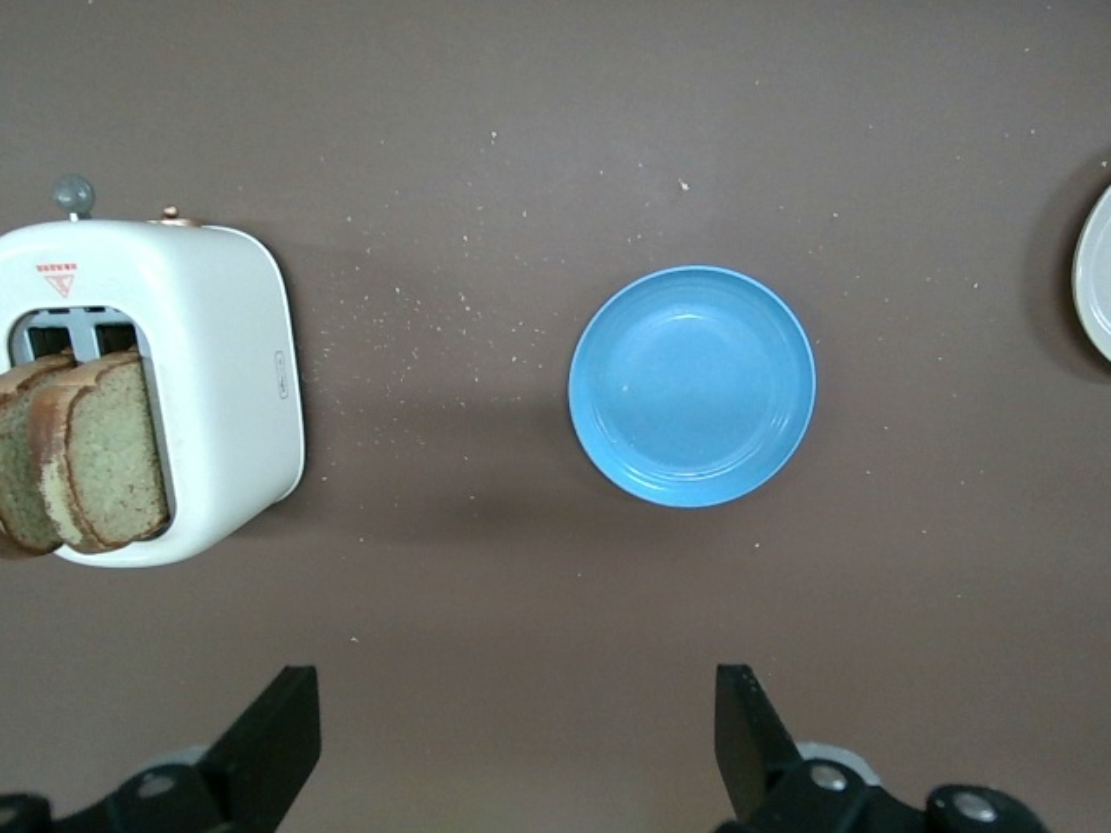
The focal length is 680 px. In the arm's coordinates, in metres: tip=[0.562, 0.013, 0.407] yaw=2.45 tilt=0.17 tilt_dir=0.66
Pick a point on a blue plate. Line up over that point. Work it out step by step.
Blue plate: pixel (691, 386)
Spot straight below the gripper: (566, 376)
Gap right in the picture ~ 0.104 m
Gap up in the picture ~ -0.009 m
Picture right, in the arm's axes = (cos(yaw), sin(yaw)) = (cos(2.45), sin(2.45)) = (-0.770, 0.638)
Picture up, in the arm's axes = (-sin(yaw), cos(yaw)) = (-0.638, -0.770)
Move = gap right * picture right + gap up * picture up = 0.104 * (-0.770, 0.638) + (-0.009) * (-0.638, -0.770) = (-0.074, 0.073) m
New position = tip + move = (0.562, 0.013) + (-0.074, 0.073) = (0.488, 0.086) m
Distance to move = sqrt((-0.074)**2 + 0.073**2) = 0.104 m
Already lined up (within 0.02 m)? 0.104 >= 0.02, so no
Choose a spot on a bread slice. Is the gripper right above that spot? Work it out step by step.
Bread slice: pixel (94, 446)
Spot straight below the gripper: (566, 376)
Gap right in the picture ~ -0.255 m
Gap up in the picture ~ 0.002 m
Picture right, in the arm's axes = (cos(yaw), sin(yaw)) = (cos(2.45), sin(2.45)) = (-0.770, 0.638)
Picture up, in the arm's axes = (-sin(yaw), cos(yaw)) = (-0.638, -0.770)
Move = gap right * picture right + gap up * picture up = -0.255 * (-0.770, 0.638) + 0.002 * (-0.638, -0.770) = (0.195, -0.164) m
New position = tip + move = (0.562, 0.013) + (0.195, -0.164) = (0.757, -0.151) m
Distance to move = sqrt(0.195**2 + (-0.164)**2) = 0.255 m
Lined up (within 0.02 m)? 0.255 >= 0.02, so no
